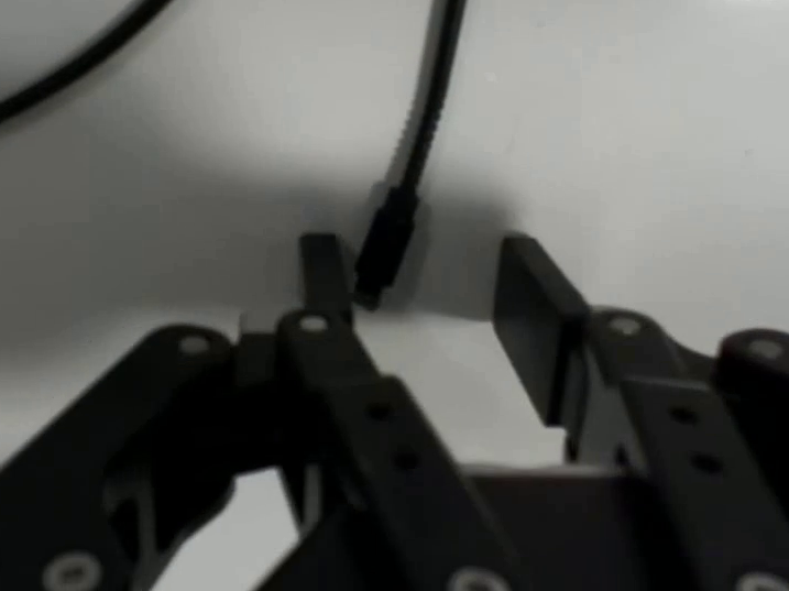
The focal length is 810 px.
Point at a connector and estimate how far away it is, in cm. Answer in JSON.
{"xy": [393, 221], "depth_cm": 16.0}
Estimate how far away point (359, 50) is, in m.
0.153
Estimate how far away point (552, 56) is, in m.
0.154
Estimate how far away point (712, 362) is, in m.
0.126
